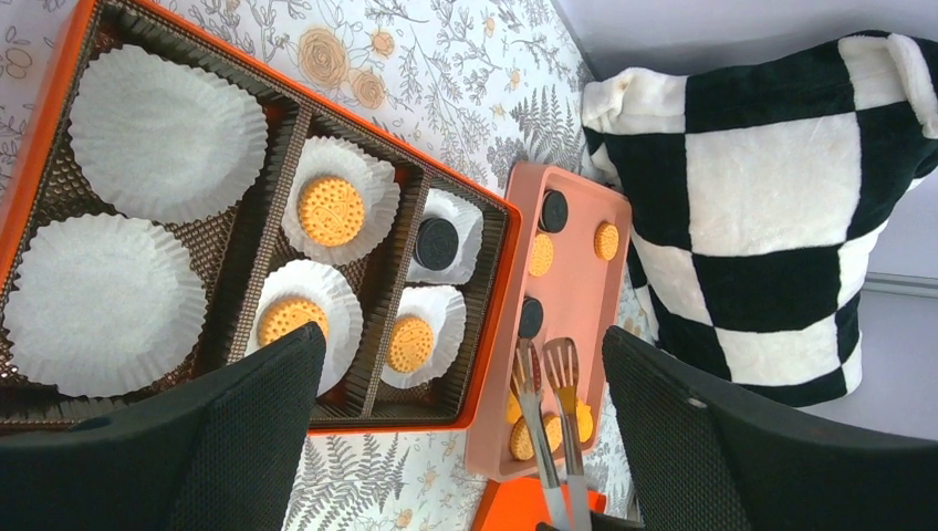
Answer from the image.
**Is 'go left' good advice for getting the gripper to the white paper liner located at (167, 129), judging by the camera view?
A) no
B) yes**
B) yes

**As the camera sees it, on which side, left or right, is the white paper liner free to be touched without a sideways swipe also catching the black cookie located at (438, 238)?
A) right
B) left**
B) left

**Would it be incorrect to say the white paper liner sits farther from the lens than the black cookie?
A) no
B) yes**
B) yes

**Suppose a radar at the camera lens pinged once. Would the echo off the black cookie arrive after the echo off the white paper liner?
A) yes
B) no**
A) yes

